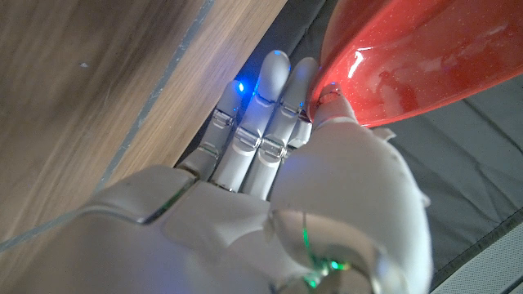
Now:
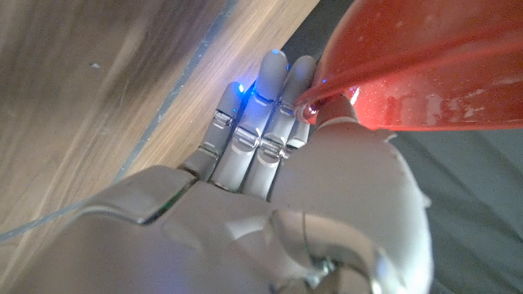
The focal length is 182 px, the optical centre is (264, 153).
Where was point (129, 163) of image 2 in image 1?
[109, 173]
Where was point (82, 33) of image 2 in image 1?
[73, 33]
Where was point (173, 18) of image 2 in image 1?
[154, 23]
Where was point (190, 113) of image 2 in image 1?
[169, 118]
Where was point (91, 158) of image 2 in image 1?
[72, 165]
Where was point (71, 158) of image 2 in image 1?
[52, 165]
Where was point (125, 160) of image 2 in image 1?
[105, 169]
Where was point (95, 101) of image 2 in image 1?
[80, 102]
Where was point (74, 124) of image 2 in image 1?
[59, 126]
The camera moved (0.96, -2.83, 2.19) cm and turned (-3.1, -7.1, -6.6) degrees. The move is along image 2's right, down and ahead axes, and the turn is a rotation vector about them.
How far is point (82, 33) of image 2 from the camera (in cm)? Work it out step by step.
In image 1: (73, 33)
Lens distortion: small, but non-square pixels can throw off triangulation
Depth by eye ≈ 11.8 cm
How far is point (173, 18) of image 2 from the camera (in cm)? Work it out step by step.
In image 1: (154, 23)
Lens distortion: small, but non-square pixels can throw off triangulation
Depth by eye ≈ 16.0 cm
